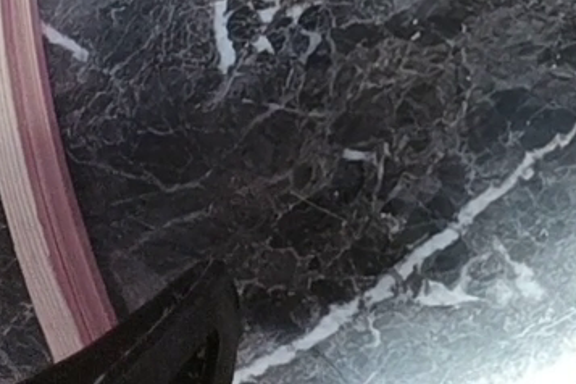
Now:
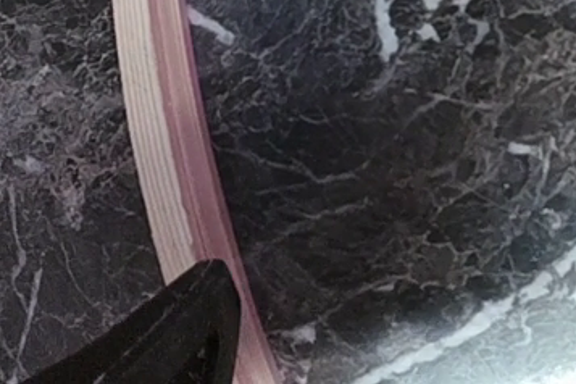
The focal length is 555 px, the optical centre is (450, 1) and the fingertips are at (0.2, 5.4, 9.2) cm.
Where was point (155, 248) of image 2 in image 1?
[19, 261]
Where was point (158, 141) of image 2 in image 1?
[15, 158]
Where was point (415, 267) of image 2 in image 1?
[261, 271]
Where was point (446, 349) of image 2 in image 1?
[298, 351]
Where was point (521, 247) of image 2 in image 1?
[362, 251]
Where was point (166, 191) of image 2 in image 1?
[24, 206]
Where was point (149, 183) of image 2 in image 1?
[9, 199]
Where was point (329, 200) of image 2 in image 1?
[178, 209]
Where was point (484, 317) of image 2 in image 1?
[332, 319]
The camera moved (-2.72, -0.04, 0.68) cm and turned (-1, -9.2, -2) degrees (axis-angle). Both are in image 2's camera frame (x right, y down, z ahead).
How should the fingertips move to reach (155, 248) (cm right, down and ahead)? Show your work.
Match in image 1: (19, 261)
Lens distortion: too large to triangulate
Depth ≈ 14.4 cm
Right of the camera ≈ -9.2 cm
Down from the camera ≈ 7.7 cm
From the fingertips = (right, down, depth) - fingertips = (-9.2, 7.7, 14.4) - (0.2, 5.4, 9.2) = (-9.4, 2.3, 5.2) cm
Would the fingertips close on that exact spot? no
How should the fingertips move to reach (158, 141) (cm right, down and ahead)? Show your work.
Match in image 1: (15, 158)
Lens distortion: too large to triangulate
Depth ≈ 15.5 cm
Right of the camera ≈ -9.2 cm
Down from the camera ≈ 4.4 cm
From the fingertips = (right, down, depth) - fingertips = (-9.2, 4.4, 15.5) - (0.2, 5.4, 9.2) = (-9.4, -1.0, 6.3) cm
Would the fingertips close on that exact spot? no
